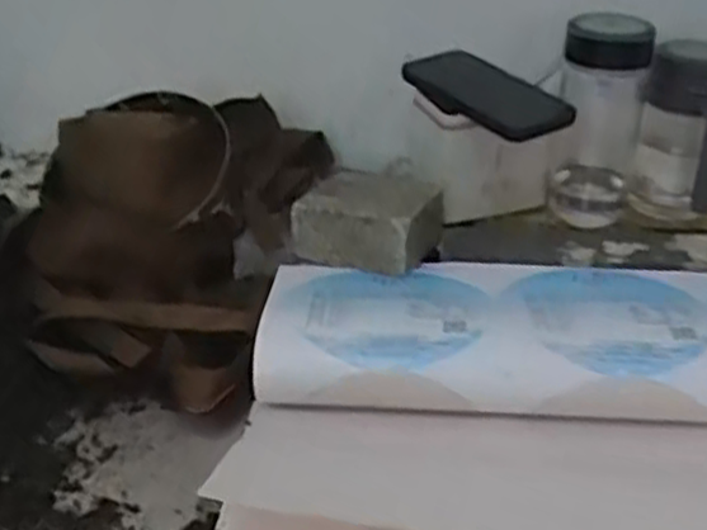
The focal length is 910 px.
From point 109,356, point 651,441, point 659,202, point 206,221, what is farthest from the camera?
point 659,202

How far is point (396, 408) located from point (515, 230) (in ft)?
0.85

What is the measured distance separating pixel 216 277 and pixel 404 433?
0.886ft

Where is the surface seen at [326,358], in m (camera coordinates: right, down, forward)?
(-0.018, 0.062, 0.611)

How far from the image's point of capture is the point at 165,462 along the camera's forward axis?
2.019 ft

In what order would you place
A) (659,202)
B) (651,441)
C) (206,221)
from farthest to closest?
(659,202), (206,221), (651,441)

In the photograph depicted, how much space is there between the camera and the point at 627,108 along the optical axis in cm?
80.4

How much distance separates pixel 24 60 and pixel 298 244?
0.37 metres

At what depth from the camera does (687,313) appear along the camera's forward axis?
2.176 feet

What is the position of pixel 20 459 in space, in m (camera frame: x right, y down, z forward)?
(-0.219, 0.128, 0.609)

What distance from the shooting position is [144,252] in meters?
0.74

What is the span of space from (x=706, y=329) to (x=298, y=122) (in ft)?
1.70

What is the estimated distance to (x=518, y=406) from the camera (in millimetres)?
621

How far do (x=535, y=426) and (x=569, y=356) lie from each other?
0.05m

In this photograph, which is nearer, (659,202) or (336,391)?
(336,391)

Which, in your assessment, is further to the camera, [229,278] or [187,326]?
[229,278]

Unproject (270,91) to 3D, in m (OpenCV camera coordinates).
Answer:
(-0.090, -0.190, 1.006)

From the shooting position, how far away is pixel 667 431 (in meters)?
0.62

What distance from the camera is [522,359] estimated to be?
614mm

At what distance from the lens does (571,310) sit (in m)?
0.65

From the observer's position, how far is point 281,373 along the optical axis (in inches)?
24.23

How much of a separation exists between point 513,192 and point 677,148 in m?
0.17

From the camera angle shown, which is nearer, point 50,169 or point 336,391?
point 336,391
